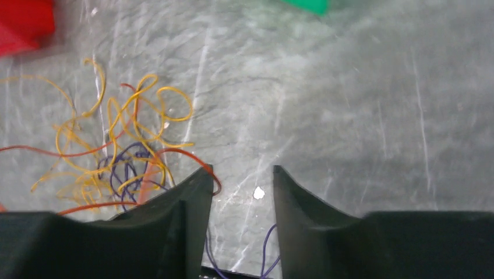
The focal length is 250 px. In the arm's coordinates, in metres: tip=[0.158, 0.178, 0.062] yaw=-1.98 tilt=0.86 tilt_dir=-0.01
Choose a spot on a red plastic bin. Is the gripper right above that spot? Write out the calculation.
Red plastic bin: at (26, 14)
Where the gripper would land: (272, 156)
Offset right in the image ≈ -0.249 m
Offset up in the image ≈ 0.132 m
Image right, in the arm's axes = (cos(yaw), sin(yaw)) = (cos(-1.98), sin(-1.98)) = (-0.398, -0.917)
Image up, in the arm's axes = (-sin(yaw), cos(yaw)) = (0.917, -0.398)
Move = offset right * image right + offset up * image up = -0.249 * (-0.398, -0.917) + 0.132 * (0.917, -0.398) = (0.220, 0.176) m
Target = tip + move = (0.158, 0.178) + (0.220, 0.176) = (0.378, 0.354) m
Distance to move = sqrt(0.220^2 + 0.176^2) = 0.282 m
Lined up (within 0.02 m)? 0.282 >= 0.02, so no
